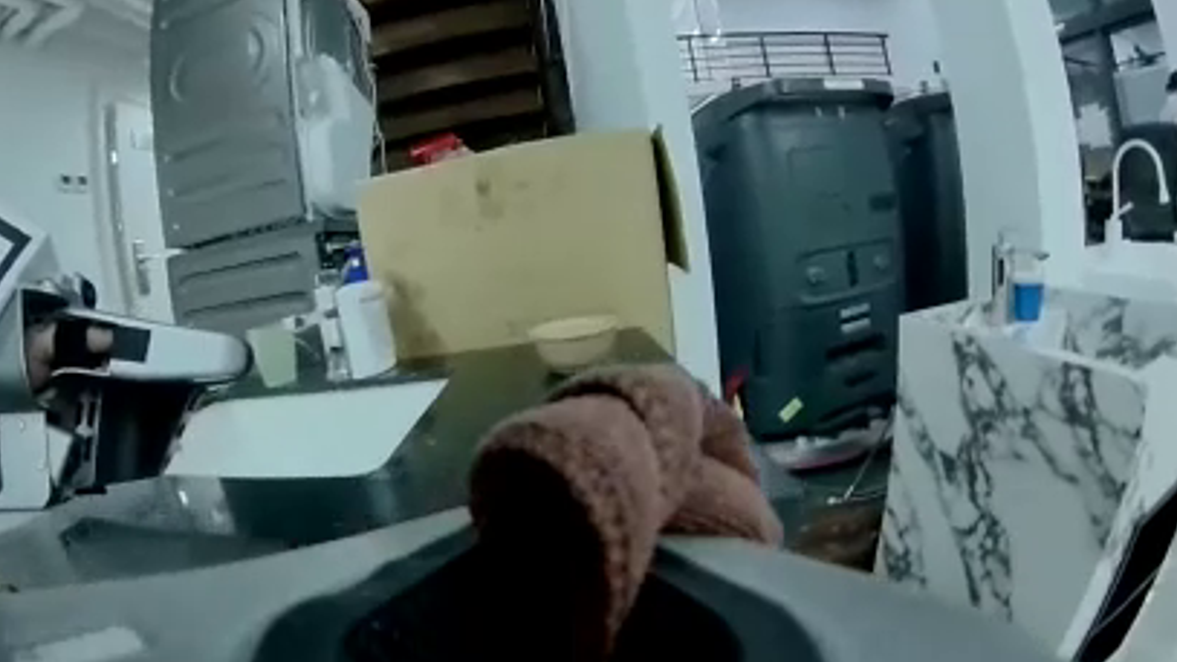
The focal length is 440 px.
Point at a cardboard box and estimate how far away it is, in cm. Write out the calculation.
Location: (501, 241)
Opposite edges: (519, 145), (527, 330)
Apparent span = sqrt((527 - 519)^2 + (330 - 145)^2) = 185 px
True span ≈ 31.3 cm
Depth = focal length * true span / apparent span = 440 * 31.3 / 185 = 74.4 cm
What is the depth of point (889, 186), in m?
1.00
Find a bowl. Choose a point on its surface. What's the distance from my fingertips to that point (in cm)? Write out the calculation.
Where the fingertips would meet: pixel (510, 502), depth ≈ 10.7 cm
Bowl: pixel (571, 345), depth ≈ 51.1 cm
Forward = object depth - fingertip depth = 51.1 - 10.7 = 40.4 cm
Right of the fingertips ≈ 4.6 cm
Down from the fingertips ≈ 0.4 cm
Distance = sqrt(forward^2 + right^2 + down^2) = sqrt(40.4^2 + 4.6^2 + 0.4^2) = 40.7 cm
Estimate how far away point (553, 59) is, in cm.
226.2
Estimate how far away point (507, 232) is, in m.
0.72
